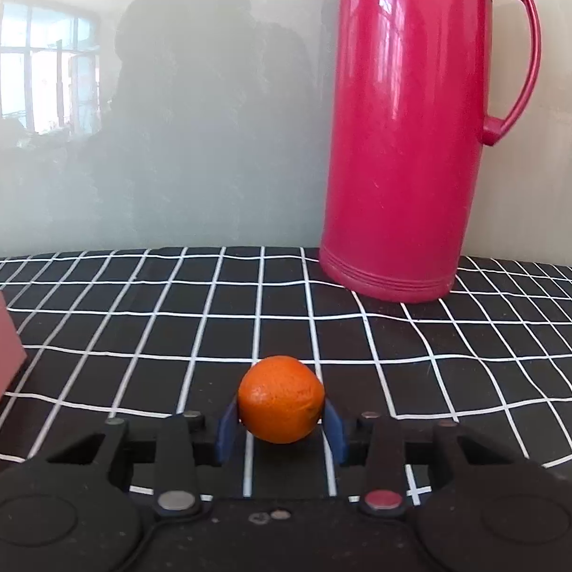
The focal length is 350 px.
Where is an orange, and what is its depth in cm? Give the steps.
Pixel: (280, 395)
Edge pixels: (250, 431), (310, 370)
Size in the image = sqrt((310 - 250)^2 + (431 - 370)^2) = 86 px
True size: about 3.3 cm
Distance from the camera = focal length * true size / size in the image = 350 * 3.3 / 86 = 13.4 cm
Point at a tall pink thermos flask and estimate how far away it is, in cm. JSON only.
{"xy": [413, 127], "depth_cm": 21.0}
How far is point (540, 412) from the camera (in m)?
0.174
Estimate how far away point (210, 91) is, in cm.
28.9
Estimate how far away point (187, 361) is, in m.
0.210
